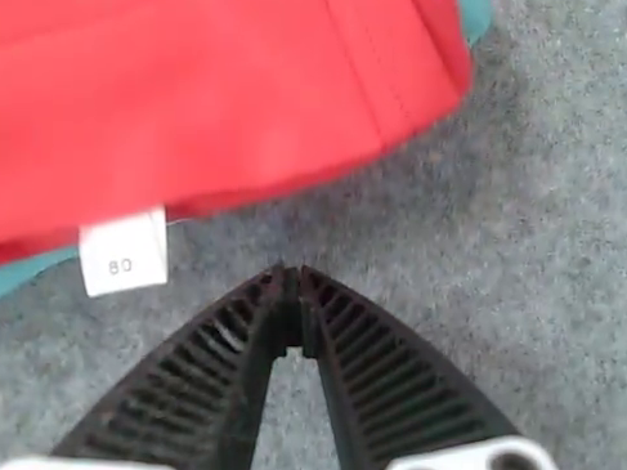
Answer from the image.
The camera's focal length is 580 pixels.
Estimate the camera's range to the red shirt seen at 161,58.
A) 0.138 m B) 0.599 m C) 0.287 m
A)
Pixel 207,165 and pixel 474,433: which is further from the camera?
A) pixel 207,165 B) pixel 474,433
A)
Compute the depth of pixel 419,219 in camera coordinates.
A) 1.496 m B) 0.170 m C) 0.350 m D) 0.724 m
B)
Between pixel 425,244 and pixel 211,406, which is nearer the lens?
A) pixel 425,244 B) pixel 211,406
B)
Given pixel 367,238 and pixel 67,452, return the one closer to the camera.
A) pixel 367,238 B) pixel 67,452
B)
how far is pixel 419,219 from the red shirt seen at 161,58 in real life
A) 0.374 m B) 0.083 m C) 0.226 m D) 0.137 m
B)
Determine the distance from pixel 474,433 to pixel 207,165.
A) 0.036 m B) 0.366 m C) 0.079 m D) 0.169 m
C)
